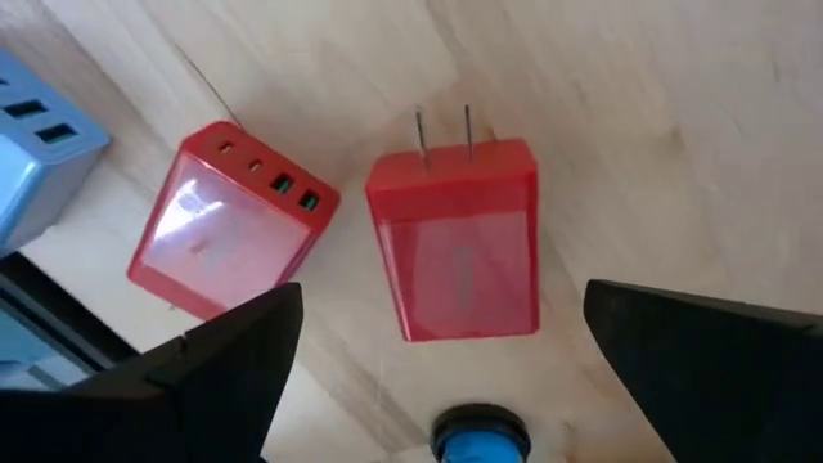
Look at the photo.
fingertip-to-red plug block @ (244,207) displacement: Left by 0.057 m, up by 0.021 m and forward by 0.016 m
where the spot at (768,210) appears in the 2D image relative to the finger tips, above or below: Above
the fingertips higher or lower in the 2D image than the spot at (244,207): Lower
